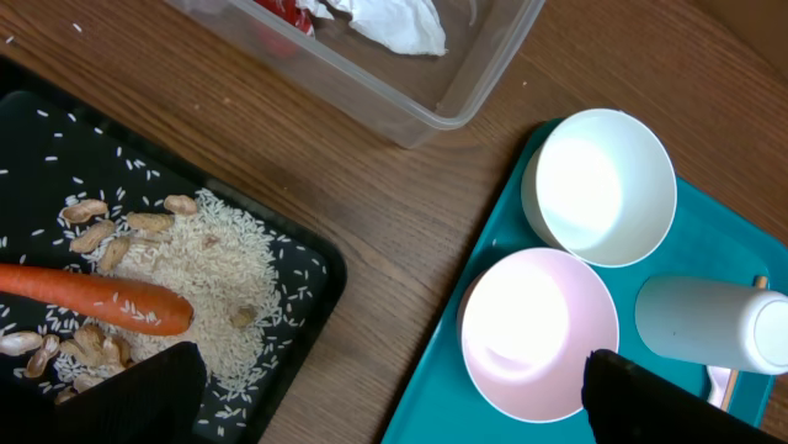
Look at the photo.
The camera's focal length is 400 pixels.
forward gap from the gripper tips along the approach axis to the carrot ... 5.2 in
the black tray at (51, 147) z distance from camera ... 10.6 in
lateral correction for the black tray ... left by 9.2 in
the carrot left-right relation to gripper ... left
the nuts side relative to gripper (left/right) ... left
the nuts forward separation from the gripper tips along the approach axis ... 6.9 in
